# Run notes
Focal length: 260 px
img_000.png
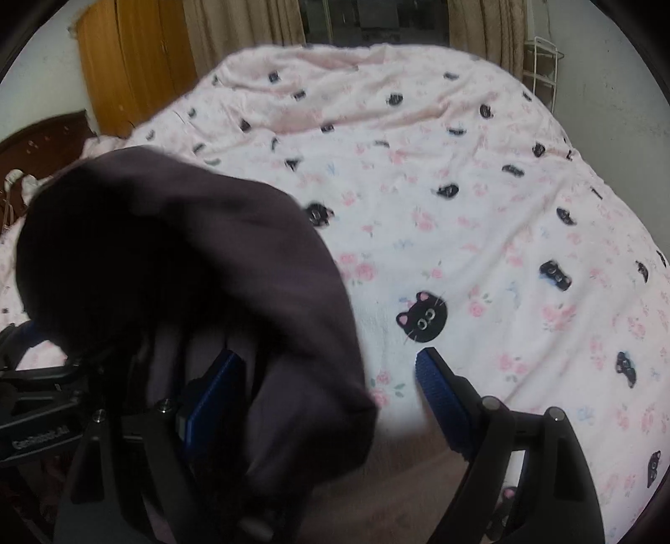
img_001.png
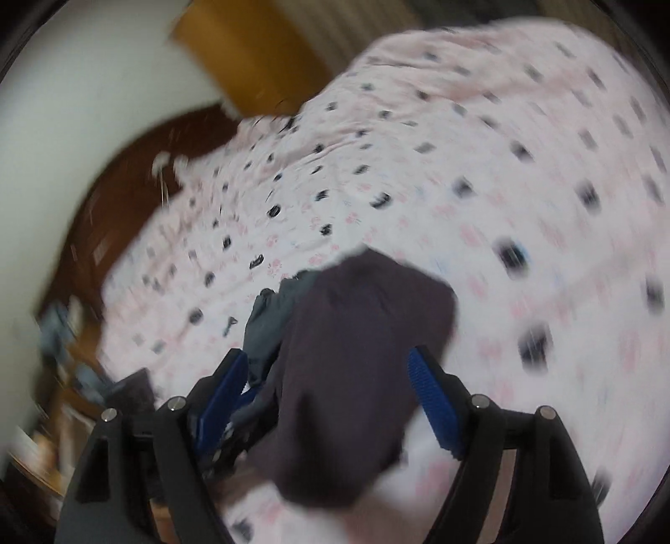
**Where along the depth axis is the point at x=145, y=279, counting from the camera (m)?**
The point at x=145, y=279 lies at roughly 0.664 m from the camera.

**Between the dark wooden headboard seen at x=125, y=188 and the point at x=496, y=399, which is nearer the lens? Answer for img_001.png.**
Out of the point at x=496, y=399 and the dark wooden headboard seen at x=125, y=188, closest to the camera is the point at x=496, y=399.

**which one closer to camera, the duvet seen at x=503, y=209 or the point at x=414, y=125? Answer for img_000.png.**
Checking the duvet seen at x=503, y=209 against the point at x=414, y=125, the one with less depth is the duvet seen at x=503, y=209.

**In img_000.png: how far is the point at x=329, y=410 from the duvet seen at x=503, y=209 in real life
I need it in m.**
Going straight from the duvet seen at x=503, y=209 to the point at x=329, y=410 covers 0.232 m.

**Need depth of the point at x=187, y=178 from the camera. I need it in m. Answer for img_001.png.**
The distance from the camera to the point at x=187, y=178 is 1.149 m.

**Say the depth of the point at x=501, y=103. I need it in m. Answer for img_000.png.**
By my estimate, the point at x=501, y=103 is 0.303 m from the camera.

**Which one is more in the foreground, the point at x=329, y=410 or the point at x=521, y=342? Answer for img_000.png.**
Measured from the camera, the closer of the point at x=329, y=410 and the point at x=521, y=342 is the point at x=329, y=410.

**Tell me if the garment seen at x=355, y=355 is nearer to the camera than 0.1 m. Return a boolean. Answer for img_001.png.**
False

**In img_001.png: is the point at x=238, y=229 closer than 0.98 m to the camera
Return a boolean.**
True

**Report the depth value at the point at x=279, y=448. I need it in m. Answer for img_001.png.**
The camera sees the point at x=279, y=448 at a depth of 0.144 m.

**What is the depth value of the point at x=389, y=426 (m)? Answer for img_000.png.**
Looking through the camera, the point at x=389, y=426 is about 0.107 m away.

